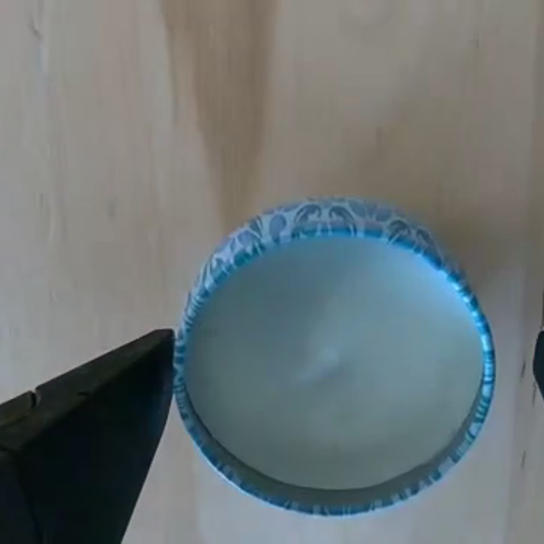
Quick check: width of the small round tin candle? Roughly is fine. Reply in plain English. Answer: 6 cm or so.
What is the distance between the camera and the small round tin candle? Roughly is fine. Reply in plain English. Answer: 10 cm or so.
